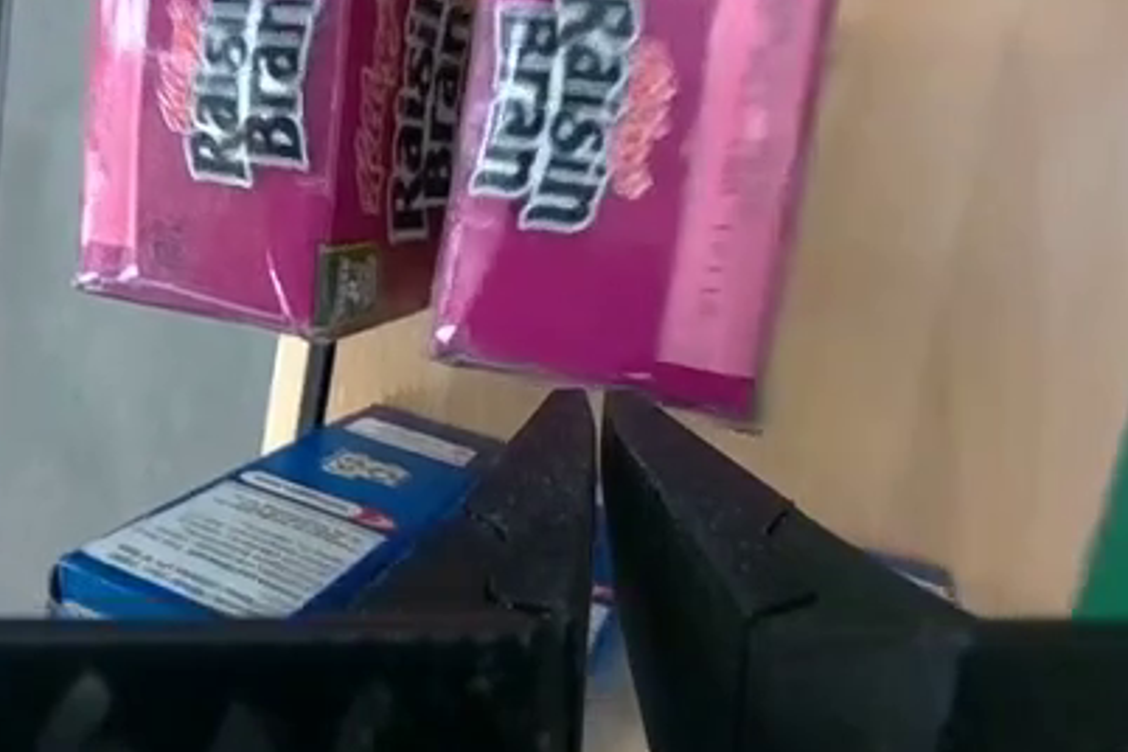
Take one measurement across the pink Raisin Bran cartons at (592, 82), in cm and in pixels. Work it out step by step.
True size ≈ 4.3 cm
Edge pixels: (473, 61), (810, 122)
Apparent size = √((810 - 473)² + (122 - 61)²) = 342 px
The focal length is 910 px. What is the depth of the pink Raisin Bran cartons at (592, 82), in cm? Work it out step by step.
Distance from the camera = focal length × true size / apparent size = 910 × 4.3 / 342 = 11.4 cm
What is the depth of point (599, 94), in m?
0.114
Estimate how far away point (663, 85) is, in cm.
11.1
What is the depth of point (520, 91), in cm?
11.7
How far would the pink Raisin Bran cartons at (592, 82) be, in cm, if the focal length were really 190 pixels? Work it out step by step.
Distance from the camera = focal length × true size / apparent size = 190 × 4.3 / 342 = 2.4 cm
